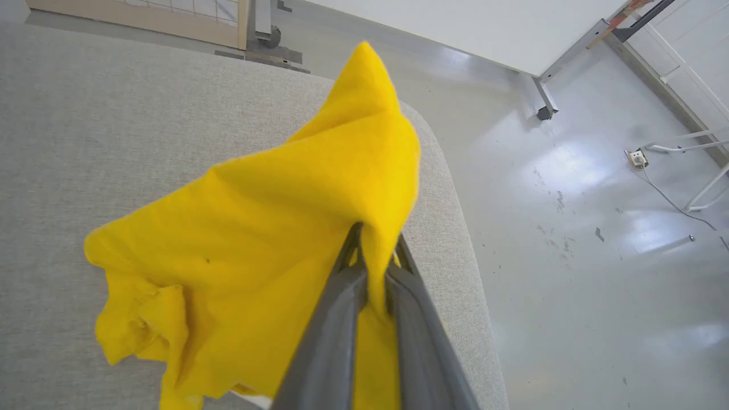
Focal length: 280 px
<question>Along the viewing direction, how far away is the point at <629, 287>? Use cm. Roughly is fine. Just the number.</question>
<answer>101</answer>
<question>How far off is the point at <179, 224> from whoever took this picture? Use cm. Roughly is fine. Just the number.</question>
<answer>13</answer>
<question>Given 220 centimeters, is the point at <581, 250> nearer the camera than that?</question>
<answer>Yes.</answer>
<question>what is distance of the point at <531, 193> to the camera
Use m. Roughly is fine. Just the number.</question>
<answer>1.02</answer>
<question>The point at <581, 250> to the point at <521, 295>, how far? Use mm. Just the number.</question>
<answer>381</answer>
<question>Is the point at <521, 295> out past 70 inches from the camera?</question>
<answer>No.</answer>
